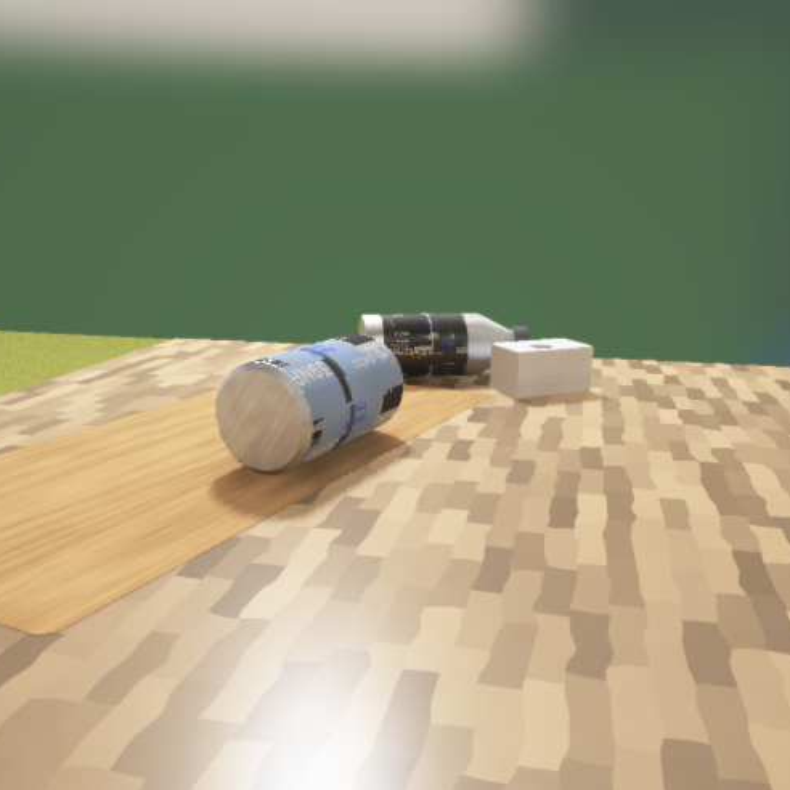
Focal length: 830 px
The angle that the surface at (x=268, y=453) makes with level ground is 90°.
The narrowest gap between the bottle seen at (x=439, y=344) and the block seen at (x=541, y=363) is 2cm.
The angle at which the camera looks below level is 13°.
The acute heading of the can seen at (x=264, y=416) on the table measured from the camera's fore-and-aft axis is 27°.
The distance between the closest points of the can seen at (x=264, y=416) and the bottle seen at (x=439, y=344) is 13cm.
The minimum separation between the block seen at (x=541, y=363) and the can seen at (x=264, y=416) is 14cm.
